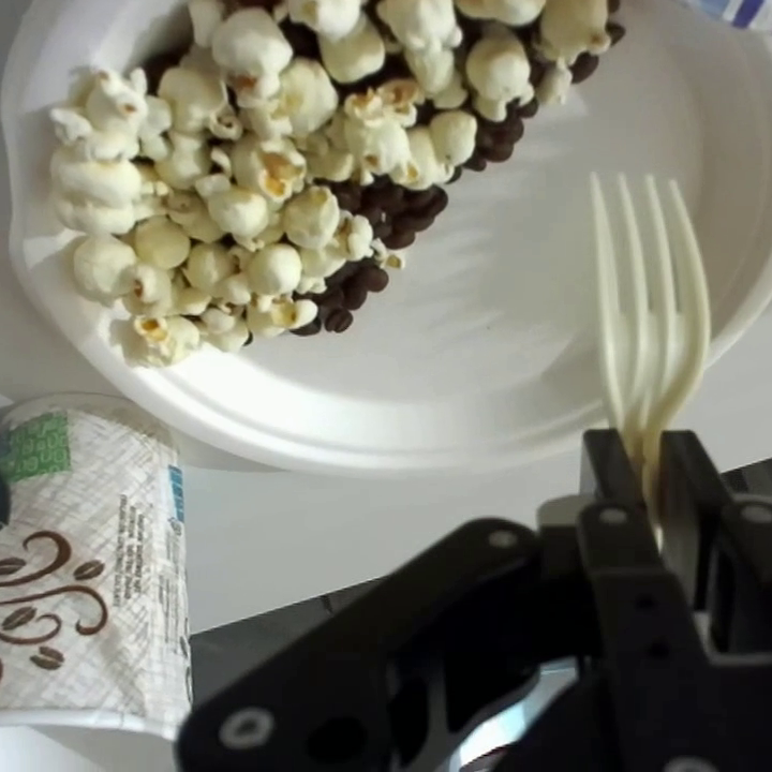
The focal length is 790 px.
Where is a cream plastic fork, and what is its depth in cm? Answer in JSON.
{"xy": [652, 280], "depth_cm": 17.4}
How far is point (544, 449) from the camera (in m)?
0.311
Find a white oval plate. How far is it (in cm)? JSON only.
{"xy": [451, 387], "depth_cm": 29.7}
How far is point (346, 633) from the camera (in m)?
0.099
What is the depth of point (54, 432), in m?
0.255
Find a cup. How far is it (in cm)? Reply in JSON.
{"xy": [38, 682], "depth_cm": 20.1}
